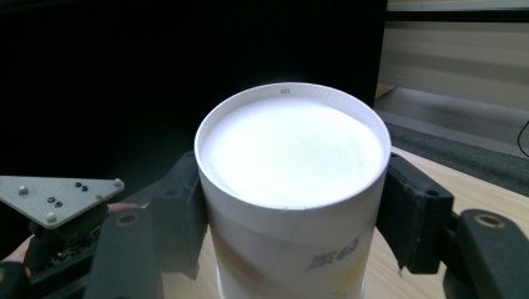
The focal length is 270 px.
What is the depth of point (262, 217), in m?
0.07
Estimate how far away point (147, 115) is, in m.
0.79
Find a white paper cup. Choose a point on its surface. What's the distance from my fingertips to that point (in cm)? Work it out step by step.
Where the fingertips would meet: pixel (285, 164), depth: about 11.2 cm
White paper cup: pixel (292, 143), depth: about 8.2 cm
Ahead = object depth - fingertip depth = 8.2 - 11.2 = -3.0 cm
Right of the fingertips: about 0.0 cm
Down from the fingertips: about -0.8 cm
Straight-line distance = sqrt(ahead^2 + right^2 + down^2) = sqrt((-3.0)^2 + 0.0^2 + (-0.8)^2) = 3.1 cm
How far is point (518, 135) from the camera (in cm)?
149.2
